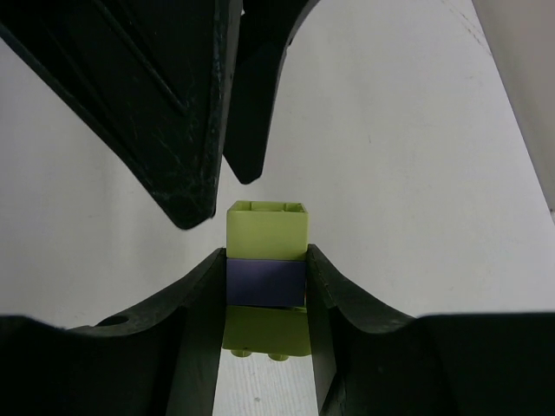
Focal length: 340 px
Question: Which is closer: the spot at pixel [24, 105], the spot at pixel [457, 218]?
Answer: The spot at pixel [24, 105]

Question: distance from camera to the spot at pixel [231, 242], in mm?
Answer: 134 mm

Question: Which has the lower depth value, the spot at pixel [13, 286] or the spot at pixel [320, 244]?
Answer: The spot at pixel [13, 286]

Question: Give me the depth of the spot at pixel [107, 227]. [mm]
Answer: 317 mm

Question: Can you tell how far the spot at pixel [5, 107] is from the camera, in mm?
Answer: 321 mm

